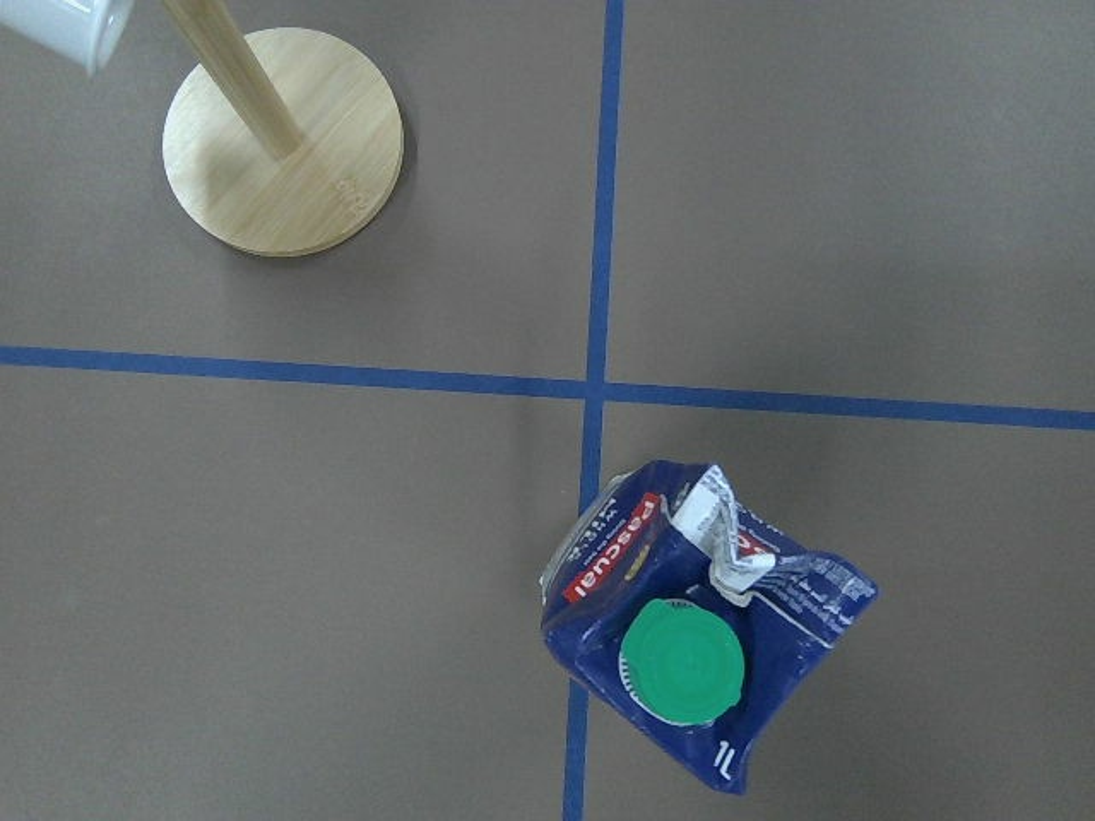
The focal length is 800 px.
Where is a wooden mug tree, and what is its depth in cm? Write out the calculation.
Location: (283, 129)
Edges: (165, 128), (401, 128)
Apparent size = 401 − 165 = 236 px
True size ≈ 12.4 cm
Depth = focal length × true size / apparent size = 800 × 12.4 / 236 = 42.0 cm
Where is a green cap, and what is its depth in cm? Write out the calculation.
Location: (681, 659)
Edges: (625, 635), (739, 693)
Apparent size = √((739 − 625)² + (693 − 635)²) = 128 px
True size ≈ 3.4 cm
Depth = focal length × true size / apparent size = 800 × 3.4 / 128 = 21.2 cm
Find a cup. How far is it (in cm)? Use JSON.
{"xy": [81, 29], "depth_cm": 29.0}
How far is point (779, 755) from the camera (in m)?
0.395
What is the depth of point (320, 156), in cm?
41.6
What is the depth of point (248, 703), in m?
0.396
